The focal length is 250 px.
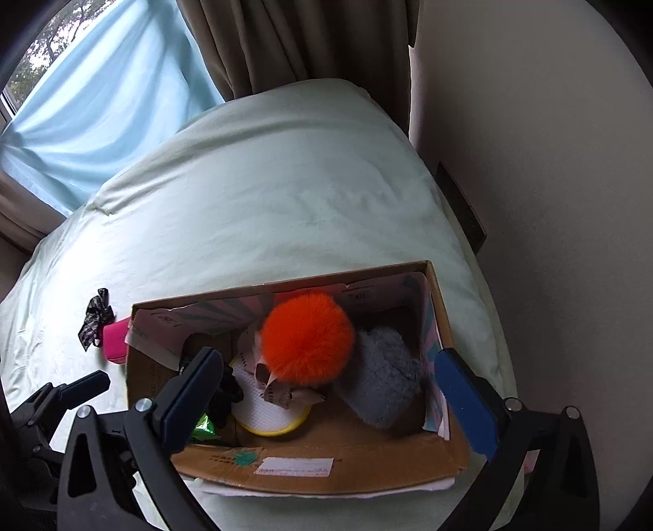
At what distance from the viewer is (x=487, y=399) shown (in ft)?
0.229

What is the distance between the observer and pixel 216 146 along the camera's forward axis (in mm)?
453

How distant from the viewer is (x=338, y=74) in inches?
21.32

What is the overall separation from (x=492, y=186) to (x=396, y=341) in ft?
1.345

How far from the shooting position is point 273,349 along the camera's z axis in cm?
18.5

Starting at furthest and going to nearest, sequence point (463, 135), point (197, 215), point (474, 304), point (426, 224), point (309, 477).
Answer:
point (463, 135), point (197, 215), point (426, 224), point (474, 304), point (309, 477)

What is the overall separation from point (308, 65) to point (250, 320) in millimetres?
679

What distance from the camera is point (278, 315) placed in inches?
7.59

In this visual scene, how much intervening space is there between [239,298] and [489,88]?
1.704 feet

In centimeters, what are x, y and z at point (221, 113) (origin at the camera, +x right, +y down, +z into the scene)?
(-25.1, -38.2, 45.8)

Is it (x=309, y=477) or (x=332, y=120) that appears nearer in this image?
(x=309, y=477)

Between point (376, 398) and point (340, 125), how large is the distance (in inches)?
17.37

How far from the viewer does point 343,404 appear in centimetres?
23.5

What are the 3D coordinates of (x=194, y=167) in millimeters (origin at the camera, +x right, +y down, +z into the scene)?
(-289, -237, 450)

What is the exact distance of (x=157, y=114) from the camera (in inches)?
24.03

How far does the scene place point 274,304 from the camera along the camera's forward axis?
8.73 inches

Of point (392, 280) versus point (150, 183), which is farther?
point (150, 183)

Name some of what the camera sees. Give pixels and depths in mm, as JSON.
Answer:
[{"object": "box", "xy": [326, 469], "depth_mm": 162}, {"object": "pom-pom", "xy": [306, 334], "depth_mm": 180}]
